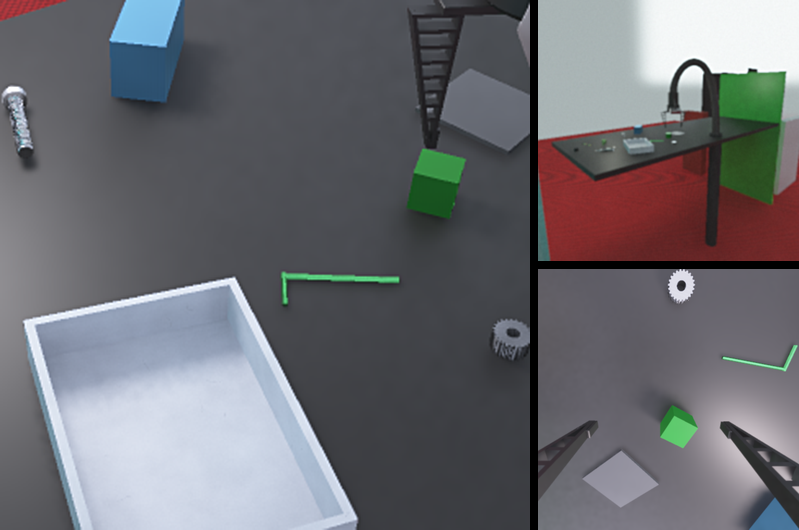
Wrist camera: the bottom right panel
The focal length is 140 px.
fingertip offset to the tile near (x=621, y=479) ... Left by 2.4 inches, down by 5.5 inches, forward by 2.9 inches.
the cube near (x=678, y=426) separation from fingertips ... 2.3 inches.
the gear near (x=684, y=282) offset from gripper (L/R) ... Right by 0.9 inches.
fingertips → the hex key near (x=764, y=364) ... 5.9 inches.
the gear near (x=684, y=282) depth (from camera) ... 5.4 inches.
